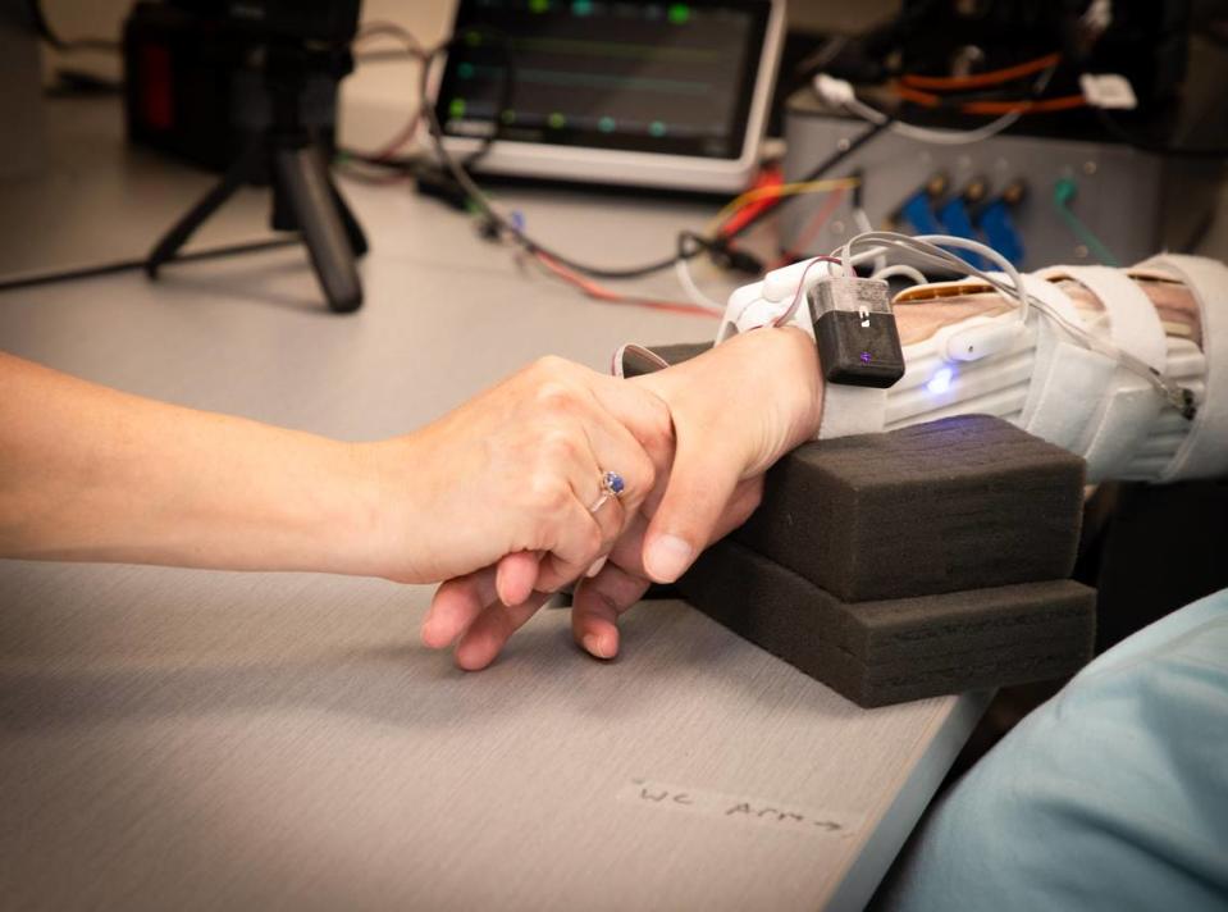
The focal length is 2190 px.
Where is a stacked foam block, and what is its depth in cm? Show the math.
Pixel: (912, 561)
Edges: (681, 580), (1073, 553)
Size in the image = √((1073 - 681)² + (580 - 553)²) = 393 px
Physical size ≈ 17.0 cm
Depth = focal length · physical size / size in the image = 2190 · 17.0 / 393 = 94.7 cm
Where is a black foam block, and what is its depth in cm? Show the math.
Pixel: (898, 628)
Edges: (683, 593), (1090, 651)
Size in the image = √((1090 - 683)² + (651 - 593)²) = 411 px
Physical size ≈ 17.8 cm
Depth = focal length · physical size / size in the image = 2190 · 17.8 / 411 = 94.8 cm
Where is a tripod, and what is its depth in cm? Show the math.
Pixel: (286, 172)
Edges: (275, 46), (329, 308)
Size in the image = √((329 - 275)² + (308 - 46)²) = 268 px
Physical size ≈ 16.7 cm
Depth = focal length · physical size / size in the image = 2190 · 16.7 / 268 = 136.5 cm
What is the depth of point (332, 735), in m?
0.88
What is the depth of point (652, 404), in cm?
96.6
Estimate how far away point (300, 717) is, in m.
0.89
